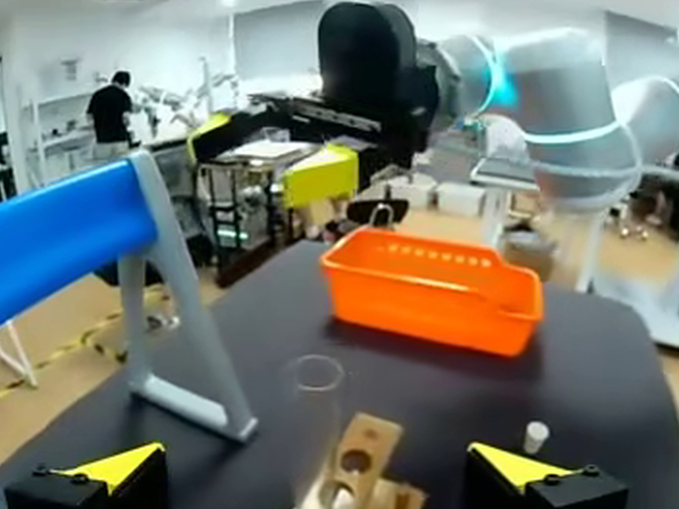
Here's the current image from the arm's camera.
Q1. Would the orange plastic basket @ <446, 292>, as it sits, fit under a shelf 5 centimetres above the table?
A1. no

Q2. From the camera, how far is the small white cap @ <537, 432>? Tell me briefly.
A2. The small white cap @ <537, 432> sits 33.6 centimetres from the camera.

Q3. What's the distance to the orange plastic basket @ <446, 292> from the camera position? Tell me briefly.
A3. The orange plastic basket @ <446, 292> appears at a camera distance of 46.7 centimetres.

